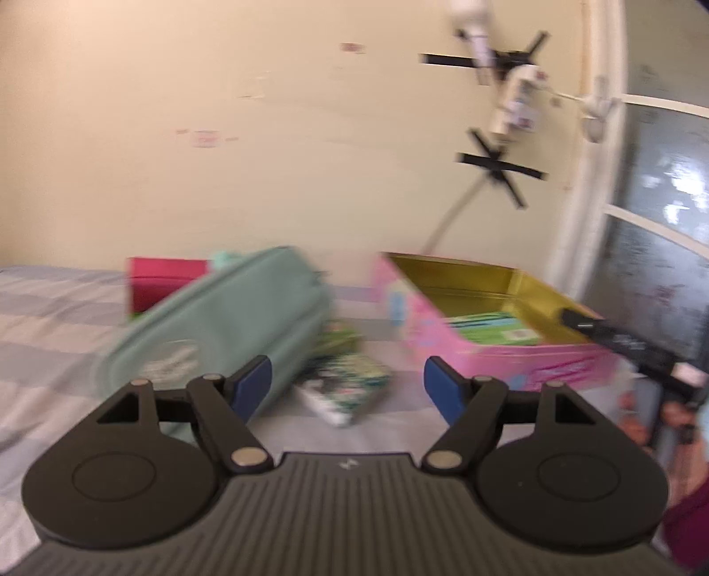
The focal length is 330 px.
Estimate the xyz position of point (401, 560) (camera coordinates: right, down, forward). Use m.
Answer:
(0.008, 0.040, 0.035)

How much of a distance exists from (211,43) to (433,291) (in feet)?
1.76

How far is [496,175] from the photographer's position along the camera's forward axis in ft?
1.77

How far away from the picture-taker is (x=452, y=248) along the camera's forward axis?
1.907 feet

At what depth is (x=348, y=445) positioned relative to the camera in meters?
0.24

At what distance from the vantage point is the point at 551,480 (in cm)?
4.7

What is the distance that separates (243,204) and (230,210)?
2.1cm

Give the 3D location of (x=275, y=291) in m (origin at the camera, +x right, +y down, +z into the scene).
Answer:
(-0.059, 0.004, 0.270)

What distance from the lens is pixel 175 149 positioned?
0.39 m

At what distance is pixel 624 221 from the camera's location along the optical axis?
1.692 feet

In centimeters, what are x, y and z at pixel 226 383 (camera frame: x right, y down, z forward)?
(-4.0, 3.2, 10.2)

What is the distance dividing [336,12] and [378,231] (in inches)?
14.28

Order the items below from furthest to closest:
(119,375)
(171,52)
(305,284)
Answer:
(171,52) → (305,284) → (119,375)

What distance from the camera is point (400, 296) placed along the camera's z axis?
39.9 cm

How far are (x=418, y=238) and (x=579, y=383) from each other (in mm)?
349

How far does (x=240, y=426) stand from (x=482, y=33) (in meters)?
0.57

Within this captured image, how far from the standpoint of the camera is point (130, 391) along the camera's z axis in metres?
0.08

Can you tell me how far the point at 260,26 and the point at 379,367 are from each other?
47.1 cm

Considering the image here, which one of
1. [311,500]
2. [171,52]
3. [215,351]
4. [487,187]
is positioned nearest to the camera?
[311,500]

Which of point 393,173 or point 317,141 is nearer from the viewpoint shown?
point 317,141

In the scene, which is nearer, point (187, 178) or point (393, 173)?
point (187, 178)

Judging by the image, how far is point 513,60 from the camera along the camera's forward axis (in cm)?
42.3
